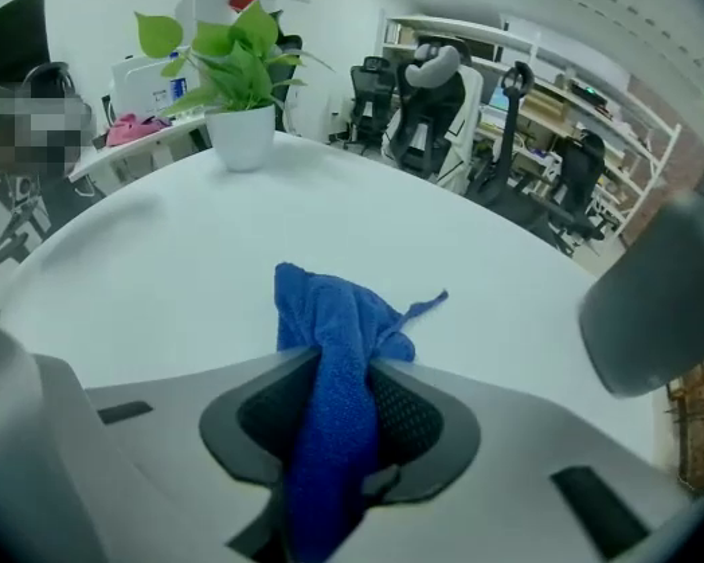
A string stretched from pixel (480, 286) to pixel (406, 238) would measure 84 millimetres.
The camera is separated from pixel (328, 106) by 1904 millimetres.
Weighing pixel (497, 126) against pixel (207, 195) for camera distance, the nearer is pixel (207, 195).
Pixel (207, 195) and pixel (328, 106) sit about 2620 millimetres from each other.
The actual distance between pixel (398, 261) and pixel (187, 172) is close to 345 millimetres.
In this image, the depth of pixel (398, 261) is roughly 177 millimetres.
Seen from the camera, pixel (480, 286) lies at a depth of 171 millimetres.
Measured from the camera, pixel (406, 238) is 197 millimetres away.
